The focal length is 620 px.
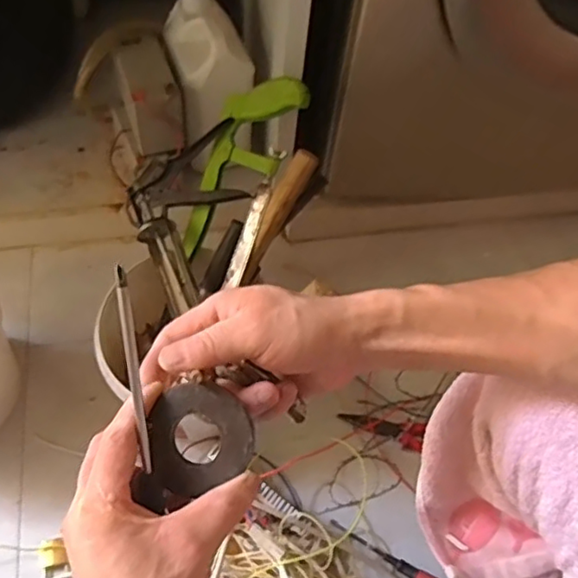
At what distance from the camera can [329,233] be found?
1.013 m

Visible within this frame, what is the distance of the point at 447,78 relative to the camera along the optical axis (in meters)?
0.775

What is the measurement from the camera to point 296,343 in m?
0.372

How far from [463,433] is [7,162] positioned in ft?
2.681

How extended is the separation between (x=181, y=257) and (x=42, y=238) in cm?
31.4

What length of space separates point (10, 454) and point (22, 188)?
40.7 cm

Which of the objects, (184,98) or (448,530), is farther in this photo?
(184,98)

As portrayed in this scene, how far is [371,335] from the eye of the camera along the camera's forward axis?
1.283 ft

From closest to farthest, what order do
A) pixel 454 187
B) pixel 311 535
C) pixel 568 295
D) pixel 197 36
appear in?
pixel 568 295 → pixel 311 535 → pixel 197 36 → pixel 454 187

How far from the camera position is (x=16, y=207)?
0.927 m

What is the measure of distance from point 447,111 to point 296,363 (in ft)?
1.819

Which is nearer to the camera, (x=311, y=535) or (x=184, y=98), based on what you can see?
(x=311, y=535)

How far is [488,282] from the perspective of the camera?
0.392 metres

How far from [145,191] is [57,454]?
36.7cm

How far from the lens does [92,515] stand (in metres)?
0.315

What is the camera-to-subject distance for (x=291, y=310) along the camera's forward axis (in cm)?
37.9

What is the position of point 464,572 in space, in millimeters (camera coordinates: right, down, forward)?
(136, 222, 489)

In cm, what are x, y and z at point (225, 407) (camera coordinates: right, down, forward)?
(-3.8, 7.1, 36.6)

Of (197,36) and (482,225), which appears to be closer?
(197,36)

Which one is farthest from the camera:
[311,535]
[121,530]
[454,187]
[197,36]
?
[454,187]

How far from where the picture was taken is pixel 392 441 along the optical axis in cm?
85.3

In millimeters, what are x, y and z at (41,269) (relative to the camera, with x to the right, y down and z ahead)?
(-394, -30, 956)

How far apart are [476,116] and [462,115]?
0.017m
